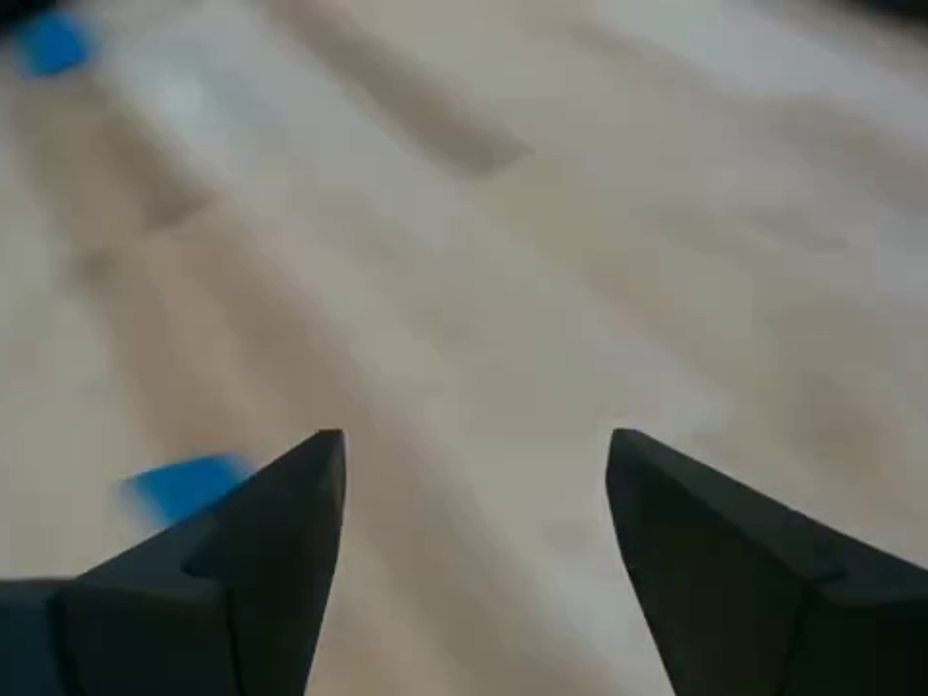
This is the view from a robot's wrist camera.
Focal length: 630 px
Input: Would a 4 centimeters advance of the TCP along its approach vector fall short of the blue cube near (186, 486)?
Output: yep
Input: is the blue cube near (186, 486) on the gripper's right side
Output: nope
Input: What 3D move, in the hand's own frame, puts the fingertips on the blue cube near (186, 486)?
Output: left by 9.8 centimeters, down by 7.3 centimeters, forward by 10.4 centimeters
